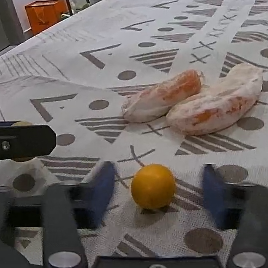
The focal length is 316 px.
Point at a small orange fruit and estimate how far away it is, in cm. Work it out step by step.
Pixel: (153, 185)
Edge pixels: (130, 188), (176, 188)
Span in pixels = 176 - 130 = 46 px
Physical span ≈ 2.4 cm
Depth = focal length · physical span / span in pixels = 316 · 2.4 / 46 = 16.5 cm
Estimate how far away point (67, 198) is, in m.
0.09
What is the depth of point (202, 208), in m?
0.16
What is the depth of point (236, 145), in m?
0.19
